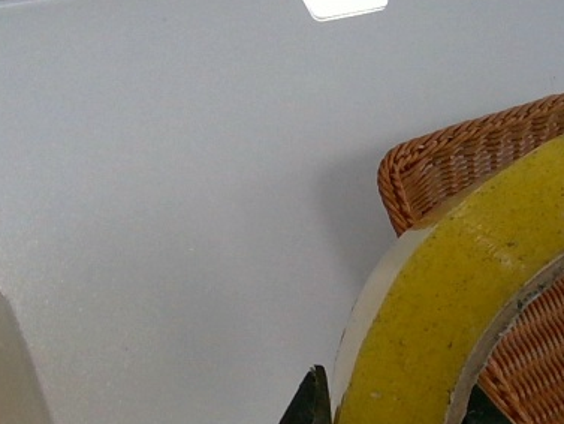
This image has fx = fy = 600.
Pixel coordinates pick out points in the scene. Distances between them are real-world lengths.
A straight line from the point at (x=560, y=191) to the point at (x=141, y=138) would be 16.3 inches long.
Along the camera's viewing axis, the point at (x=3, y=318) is 15.0 inches out.
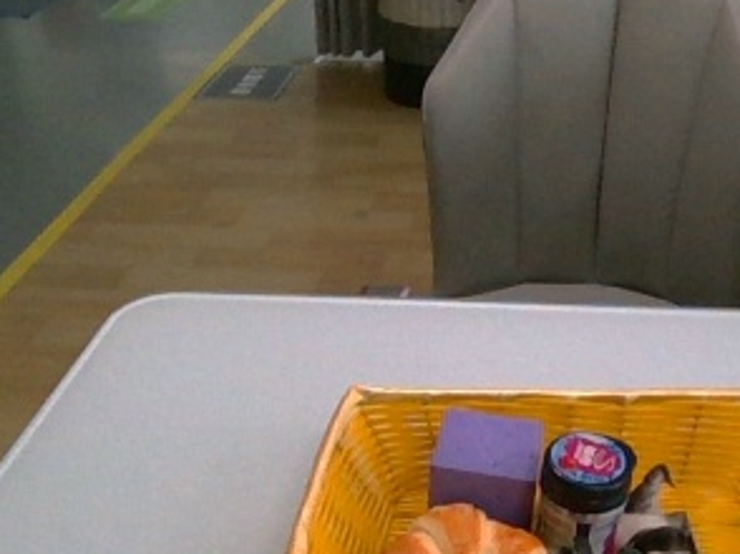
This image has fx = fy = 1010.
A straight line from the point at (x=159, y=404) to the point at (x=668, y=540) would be 15.5 inches long.
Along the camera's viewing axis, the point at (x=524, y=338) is 31.4 inches out.
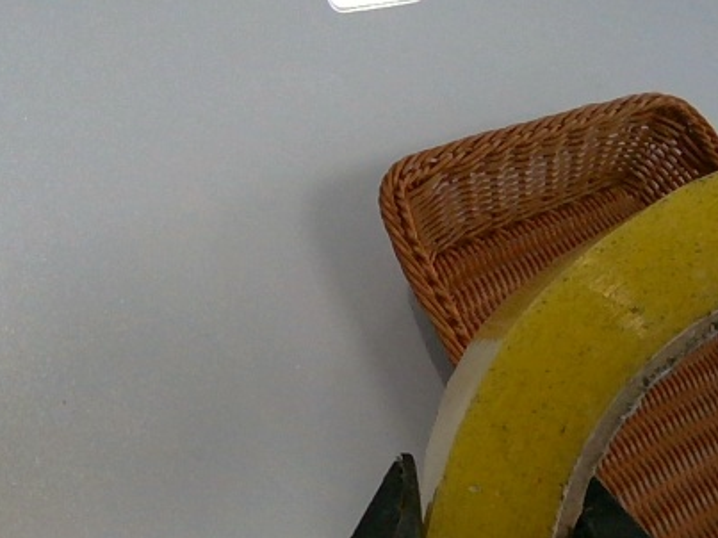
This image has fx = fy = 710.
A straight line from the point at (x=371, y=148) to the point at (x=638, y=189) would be 7.5 inches long.
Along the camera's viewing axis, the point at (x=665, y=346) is 3.2 inches out.
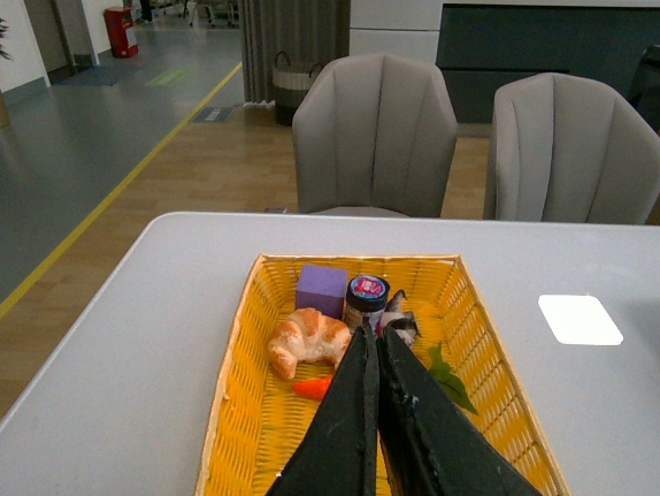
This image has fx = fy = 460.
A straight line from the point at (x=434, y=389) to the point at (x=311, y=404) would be 16.6 inches long.
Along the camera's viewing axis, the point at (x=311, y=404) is 18.7 inches out.
